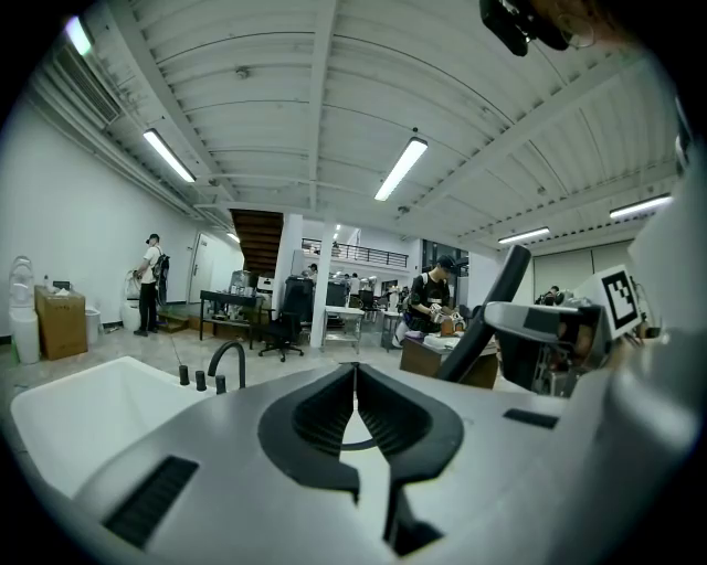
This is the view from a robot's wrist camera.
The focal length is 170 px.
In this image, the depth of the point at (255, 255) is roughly 4.6 metres.
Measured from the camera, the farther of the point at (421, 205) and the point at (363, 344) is the point at (363, 344).
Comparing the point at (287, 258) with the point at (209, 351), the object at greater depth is the point at (287, 258).
